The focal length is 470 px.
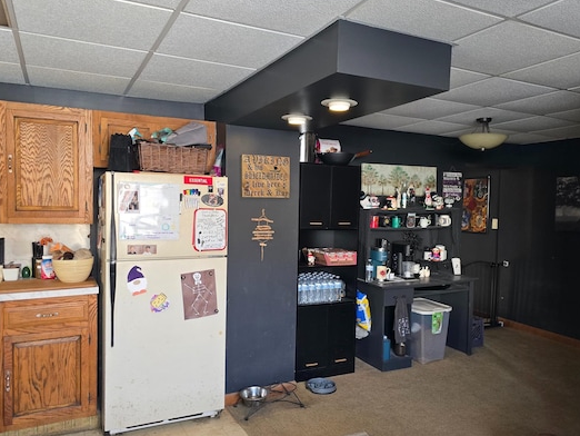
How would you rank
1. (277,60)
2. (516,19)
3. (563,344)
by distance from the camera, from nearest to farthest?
(516,19) < (277,60) < (563,344)

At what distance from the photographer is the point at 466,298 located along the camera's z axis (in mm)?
4858

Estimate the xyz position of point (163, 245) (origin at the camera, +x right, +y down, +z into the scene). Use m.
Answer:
(-0.83, 0.18, 3.14)

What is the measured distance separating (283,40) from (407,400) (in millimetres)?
2840

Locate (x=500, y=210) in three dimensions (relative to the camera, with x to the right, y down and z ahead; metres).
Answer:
(2.60, -0.09, 5.74)

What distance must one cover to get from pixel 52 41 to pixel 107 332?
1.72 metres

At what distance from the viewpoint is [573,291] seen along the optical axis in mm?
5158

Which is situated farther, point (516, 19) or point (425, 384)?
point (425, 384)

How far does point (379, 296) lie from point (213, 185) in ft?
6.38

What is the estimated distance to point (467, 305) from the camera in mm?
4841

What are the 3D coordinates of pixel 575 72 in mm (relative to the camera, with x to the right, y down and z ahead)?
(1725, -877, 2816)

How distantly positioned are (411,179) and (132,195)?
11.0 ft

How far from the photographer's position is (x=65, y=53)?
261cm

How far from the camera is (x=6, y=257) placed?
3.42 meters

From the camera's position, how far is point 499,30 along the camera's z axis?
2.20 metres

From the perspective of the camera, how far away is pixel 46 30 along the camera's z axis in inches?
89.3

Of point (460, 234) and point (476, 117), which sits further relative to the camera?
point (460, 234)

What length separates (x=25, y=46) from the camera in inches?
98.2

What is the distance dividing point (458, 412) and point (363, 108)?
2365 millimetres

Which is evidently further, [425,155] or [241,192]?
[425,155]

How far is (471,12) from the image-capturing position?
1.99 meters

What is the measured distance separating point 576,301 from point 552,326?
421mm

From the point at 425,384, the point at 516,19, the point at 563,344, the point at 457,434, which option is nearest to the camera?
the point at 516,19
